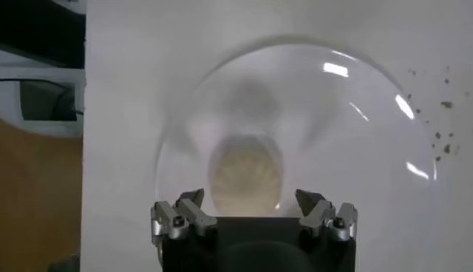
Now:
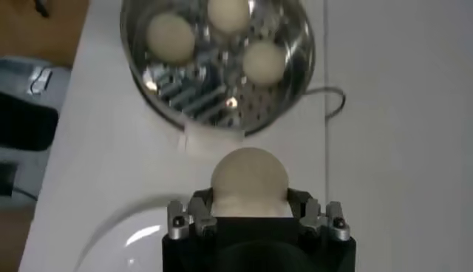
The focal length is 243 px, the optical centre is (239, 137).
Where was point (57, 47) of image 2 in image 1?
out of view
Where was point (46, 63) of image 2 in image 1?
out of view
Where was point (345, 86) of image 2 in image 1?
out of view
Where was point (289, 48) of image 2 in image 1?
out of view
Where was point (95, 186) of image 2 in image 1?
[164, 33]
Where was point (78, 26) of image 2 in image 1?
out of view
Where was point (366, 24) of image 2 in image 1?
out of view
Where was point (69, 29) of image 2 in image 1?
out of view
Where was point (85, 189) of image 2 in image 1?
[149, 38]
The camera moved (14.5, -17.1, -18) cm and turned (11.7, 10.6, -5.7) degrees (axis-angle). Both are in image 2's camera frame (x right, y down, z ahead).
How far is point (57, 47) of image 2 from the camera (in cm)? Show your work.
Match in image 1: out of view, so can't triangulate
Estimated depth ≈ 119.0 cm
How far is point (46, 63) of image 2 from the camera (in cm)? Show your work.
Match in image 1: out of view, so can't triangulate
Estimated depth ≈ 97.8 cm
